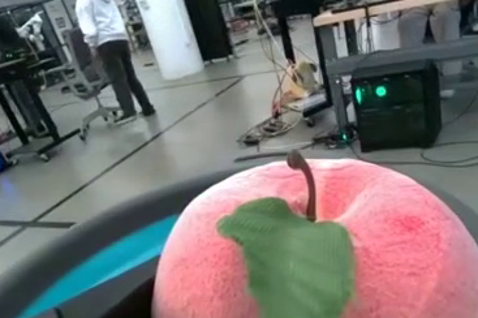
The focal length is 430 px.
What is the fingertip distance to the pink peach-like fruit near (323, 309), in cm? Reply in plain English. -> The Euclidean distance from the gripper fingertips to the pink peach-like fruit near (323, 309) is 4.0 cm.
